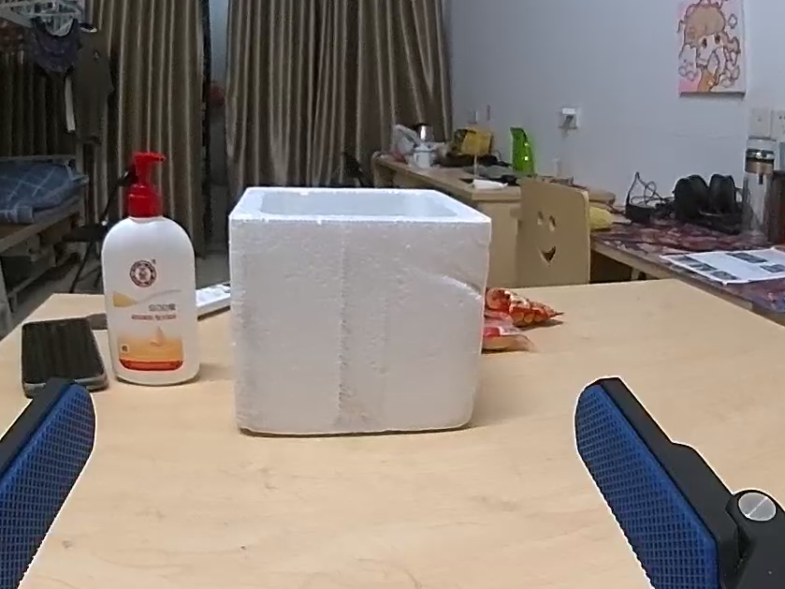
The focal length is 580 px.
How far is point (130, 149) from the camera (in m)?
3.71
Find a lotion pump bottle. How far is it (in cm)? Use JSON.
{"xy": [150, 288], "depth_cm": 45.0}
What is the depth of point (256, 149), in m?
3.79
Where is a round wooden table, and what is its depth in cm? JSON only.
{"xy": [330, 546], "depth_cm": 27.8}
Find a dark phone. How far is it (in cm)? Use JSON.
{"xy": [64, 354], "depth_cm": 48.6}
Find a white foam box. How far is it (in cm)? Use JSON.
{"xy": [358, 307], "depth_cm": 37.9}
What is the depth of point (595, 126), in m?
2.06
